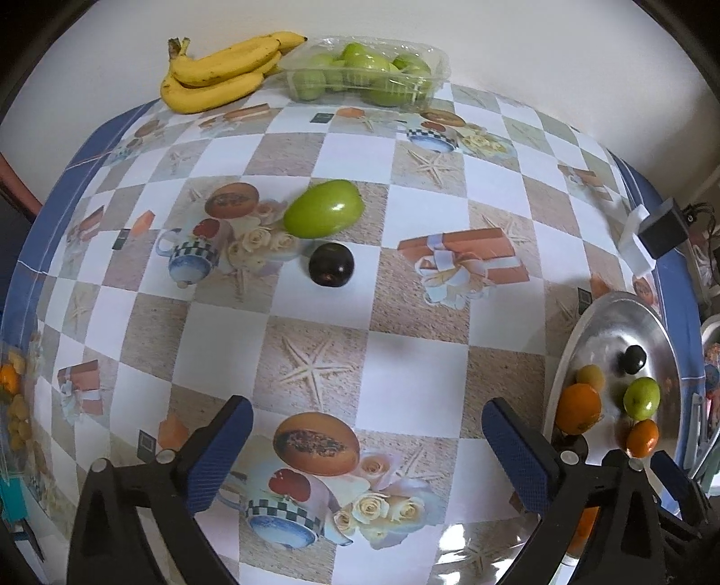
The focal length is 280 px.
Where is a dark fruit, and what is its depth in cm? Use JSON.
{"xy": [331, 267], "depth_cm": 16.3}
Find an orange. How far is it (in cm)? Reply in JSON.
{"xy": [578, 411], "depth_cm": 13.1}
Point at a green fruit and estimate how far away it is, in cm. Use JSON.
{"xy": [331, 206], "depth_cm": 16.4}
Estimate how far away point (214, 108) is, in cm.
25.3
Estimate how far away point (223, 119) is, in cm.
23.7
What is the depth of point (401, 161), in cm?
21.5
